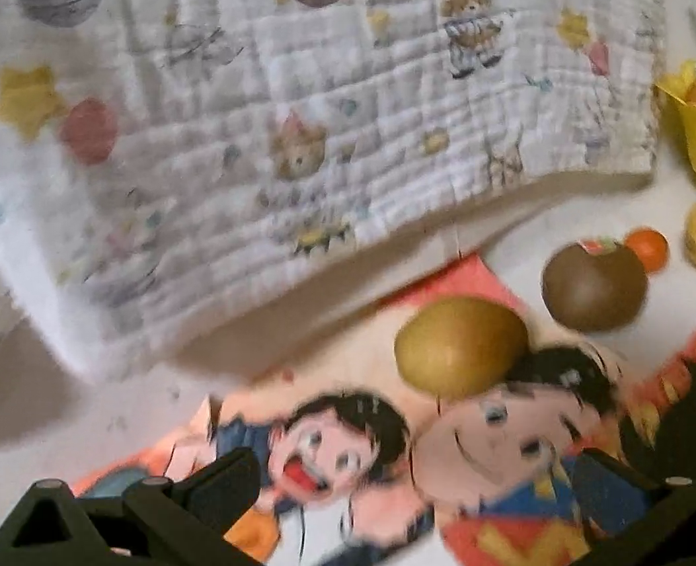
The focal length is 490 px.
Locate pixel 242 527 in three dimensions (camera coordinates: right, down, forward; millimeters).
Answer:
(-58, 124, 226)

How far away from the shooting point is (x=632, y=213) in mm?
347

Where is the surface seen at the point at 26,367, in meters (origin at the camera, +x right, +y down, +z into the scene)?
(-0.194, 0.043, 0.243)

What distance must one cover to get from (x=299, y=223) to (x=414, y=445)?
12.7 cm

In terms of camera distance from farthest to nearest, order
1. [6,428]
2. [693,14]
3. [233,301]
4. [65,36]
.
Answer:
[693,14]
[6,428]
[233,301]
[65,36]

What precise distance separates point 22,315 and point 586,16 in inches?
15.17

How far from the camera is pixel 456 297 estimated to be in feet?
0.819

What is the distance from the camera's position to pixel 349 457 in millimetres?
248

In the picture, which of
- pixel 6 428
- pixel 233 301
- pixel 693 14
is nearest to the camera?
pixel 233 301

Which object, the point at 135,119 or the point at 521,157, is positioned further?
the point at 521,157

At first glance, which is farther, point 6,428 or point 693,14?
point 693,14

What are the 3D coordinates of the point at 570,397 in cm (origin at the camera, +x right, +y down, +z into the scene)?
(11.4, 5.8, 22.8)

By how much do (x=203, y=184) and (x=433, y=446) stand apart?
0.553 ft

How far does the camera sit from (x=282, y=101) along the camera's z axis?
0.735 ft

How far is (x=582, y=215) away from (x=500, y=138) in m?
0.125

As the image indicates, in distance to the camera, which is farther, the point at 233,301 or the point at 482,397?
the point at 482,397

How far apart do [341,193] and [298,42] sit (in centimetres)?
8.3

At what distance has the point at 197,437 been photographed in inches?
11.34

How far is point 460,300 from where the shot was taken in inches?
9.75

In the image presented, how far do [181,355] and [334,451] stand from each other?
9.9 centimetres

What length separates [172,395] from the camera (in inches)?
11.34

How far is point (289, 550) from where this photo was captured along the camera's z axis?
0.207m

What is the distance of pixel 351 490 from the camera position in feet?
0.751
